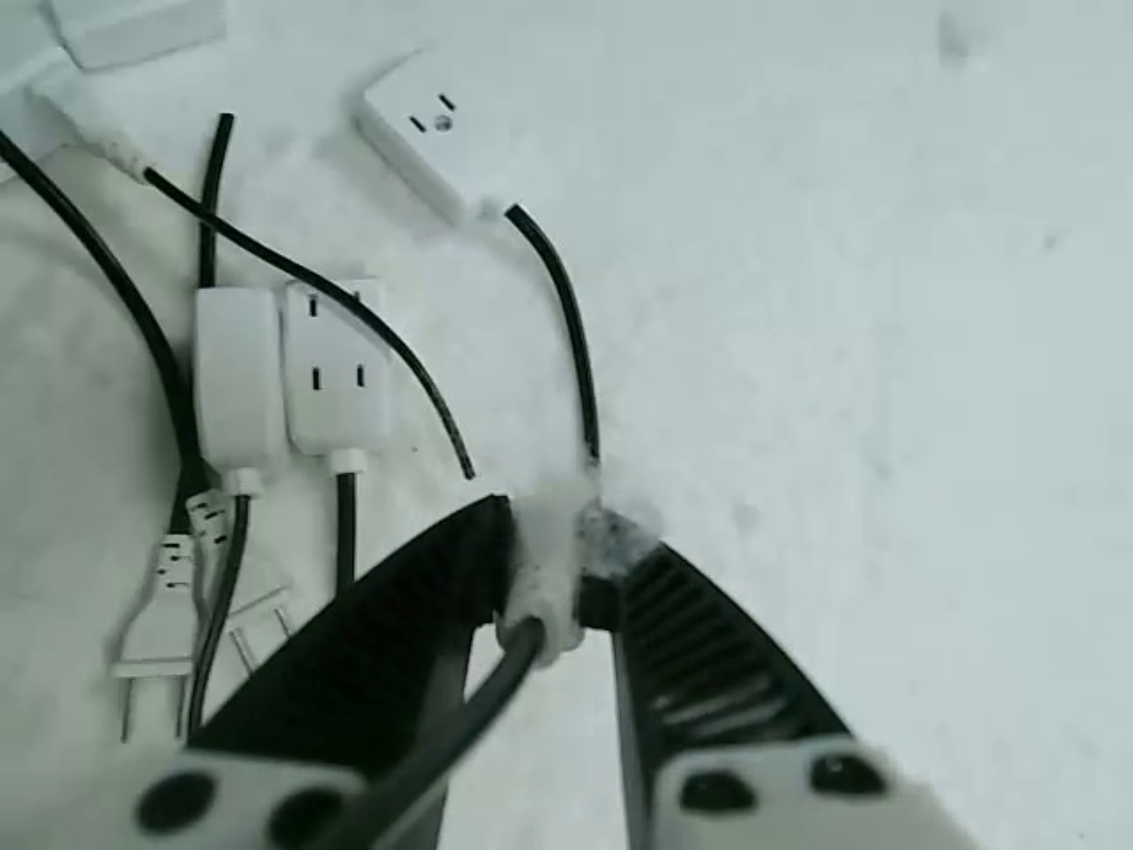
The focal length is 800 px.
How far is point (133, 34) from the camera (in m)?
0.247
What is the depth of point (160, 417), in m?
0.235
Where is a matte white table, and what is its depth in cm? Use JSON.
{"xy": [886, 266], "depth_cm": 28.3}
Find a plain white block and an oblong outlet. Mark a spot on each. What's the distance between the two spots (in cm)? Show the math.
Plain white block: pixel (239, 372), depth: about 21.6 cm
Oblong outlet: pixel (339, 363), depth: about 22.7 cm
Gap across the image: about 2.4 cm
Depth gap = 22.7 - 21.6 = 1.1 cm
Distance = sqrt(gap across the image^2 + depth gap^2) = sqrt(2.4^2 + 1.1^2) = 2.6 cm
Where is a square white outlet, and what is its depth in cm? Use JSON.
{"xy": [427, 121], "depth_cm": 25.0}
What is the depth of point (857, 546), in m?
0.255
